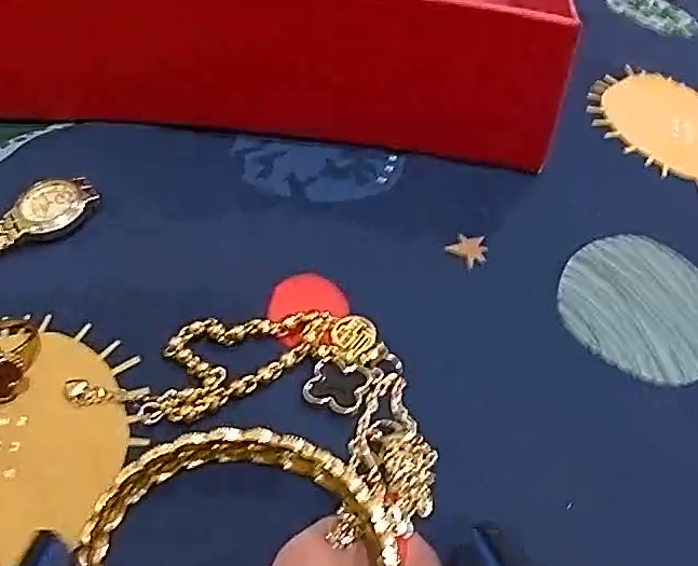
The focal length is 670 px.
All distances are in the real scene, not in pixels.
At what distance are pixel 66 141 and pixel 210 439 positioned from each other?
118mm

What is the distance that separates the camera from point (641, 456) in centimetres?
13.4

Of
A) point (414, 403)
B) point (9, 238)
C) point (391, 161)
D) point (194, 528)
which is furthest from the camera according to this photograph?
point (391, 161)

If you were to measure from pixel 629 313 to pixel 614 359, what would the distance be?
0.016 m

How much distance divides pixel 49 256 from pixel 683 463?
0.165 metres

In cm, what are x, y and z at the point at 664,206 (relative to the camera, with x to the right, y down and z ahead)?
(9.7, -2.6, 19.0)

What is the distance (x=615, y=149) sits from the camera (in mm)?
208

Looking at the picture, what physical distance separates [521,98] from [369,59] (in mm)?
42

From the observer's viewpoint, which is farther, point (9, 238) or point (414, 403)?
point (9, 238)

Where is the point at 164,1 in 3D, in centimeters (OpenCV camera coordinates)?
(-4.7, -7.8, 16.6)

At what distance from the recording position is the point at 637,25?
0.930 feet

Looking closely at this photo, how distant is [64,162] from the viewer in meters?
0.188

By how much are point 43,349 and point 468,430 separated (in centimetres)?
9.9

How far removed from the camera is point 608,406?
0.468 feet

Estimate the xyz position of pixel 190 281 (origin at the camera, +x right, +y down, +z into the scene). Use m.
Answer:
(-0.039, -0.001, 0.161)

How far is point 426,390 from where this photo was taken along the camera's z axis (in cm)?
14.3

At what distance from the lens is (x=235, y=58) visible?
0.178m

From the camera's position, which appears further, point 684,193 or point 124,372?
point 684,193

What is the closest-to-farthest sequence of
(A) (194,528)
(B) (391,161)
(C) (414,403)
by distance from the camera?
(A) (194,528) < (C) (414,403) < (B) (391,161)

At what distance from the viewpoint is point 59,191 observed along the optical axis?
0.578ft

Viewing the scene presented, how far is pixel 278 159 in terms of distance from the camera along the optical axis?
190 millimetres

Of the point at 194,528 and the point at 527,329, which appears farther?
the point at 527,329

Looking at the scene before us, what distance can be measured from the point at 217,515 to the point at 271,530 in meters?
0.011
